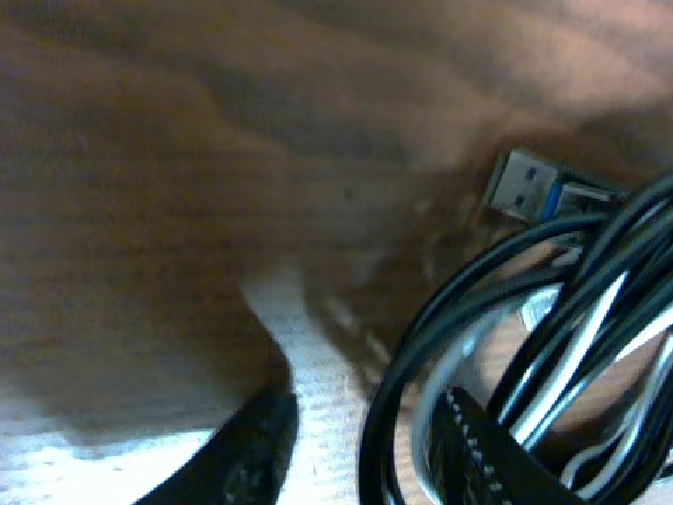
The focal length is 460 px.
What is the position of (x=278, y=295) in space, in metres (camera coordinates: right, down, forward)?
(-0.011, 0.008, 0.089)

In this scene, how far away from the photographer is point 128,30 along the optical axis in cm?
6.8

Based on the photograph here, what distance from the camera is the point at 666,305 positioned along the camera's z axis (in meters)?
0.085

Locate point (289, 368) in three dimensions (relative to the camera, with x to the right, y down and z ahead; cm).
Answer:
(-1.0, 2.4, 9.5)

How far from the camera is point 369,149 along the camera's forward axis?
0.085m

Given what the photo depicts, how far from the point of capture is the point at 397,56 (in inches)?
3.18

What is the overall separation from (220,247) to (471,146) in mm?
53

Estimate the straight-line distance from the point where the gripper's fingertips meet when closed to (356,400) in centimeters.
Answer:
0.8

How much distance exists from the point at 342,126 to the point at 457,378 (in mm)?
65

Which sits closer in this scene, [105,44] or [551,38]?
[105,44]

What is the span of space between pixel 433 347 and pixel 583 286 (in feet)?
0.103

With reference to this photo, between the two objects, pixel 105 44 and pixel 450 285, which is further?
pixel 450 285

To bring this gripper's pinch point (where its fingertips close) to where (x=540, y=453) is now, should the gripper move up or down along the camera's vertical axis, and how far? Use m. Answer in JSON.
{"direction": "down", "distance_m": 0.026}

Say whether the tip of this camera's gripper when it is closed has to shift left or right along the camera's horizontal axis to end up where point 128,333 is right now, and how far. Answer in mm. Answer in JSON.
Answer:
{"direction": "left", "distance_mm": 41}

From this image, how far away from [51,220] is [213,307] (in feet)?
0.096

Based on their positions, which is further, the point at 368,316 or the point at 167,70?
the point at 368,316

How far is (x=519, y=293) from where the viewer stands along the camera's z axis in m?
0.093

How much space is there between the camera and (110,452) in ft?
0.290

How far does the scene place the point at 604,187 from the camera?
0.336 ft

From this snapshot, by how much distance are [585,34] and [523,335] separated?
7.0cm

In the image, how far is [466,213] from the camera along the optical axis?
0.096 meters

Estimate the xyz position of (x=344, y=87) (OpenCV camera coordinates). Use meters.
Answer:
(0.001, -0.029, 0.080)

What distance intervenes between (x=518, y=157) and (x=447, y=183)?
16 millimetres

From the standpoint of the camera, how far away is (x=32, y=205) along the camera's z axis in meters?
0.071

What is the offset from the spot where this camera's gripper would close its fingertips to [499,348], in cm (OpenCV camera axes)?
(3.6, -1.0, 1.5)
